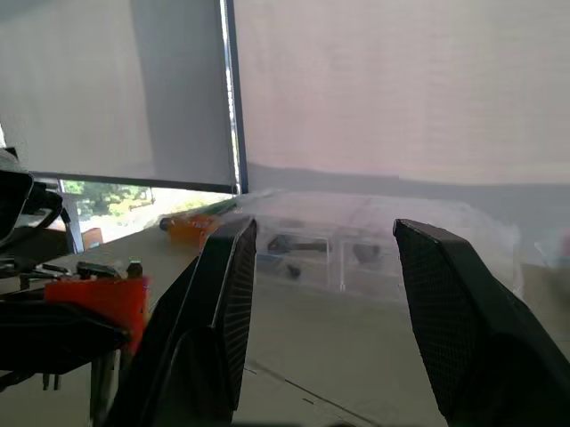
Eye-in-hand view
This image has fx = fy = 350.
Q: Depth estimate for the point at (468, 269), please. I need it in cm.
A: 6.8cm
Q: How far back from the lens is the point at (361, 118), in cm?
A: 68.9cm
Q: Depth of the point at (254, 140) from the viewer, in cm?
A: 83.1cm
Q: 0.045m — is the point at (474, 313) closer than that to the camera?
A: no
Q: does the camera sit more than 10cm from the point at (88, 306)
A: yes
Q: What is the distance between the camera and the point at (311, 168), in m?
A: 0.780m
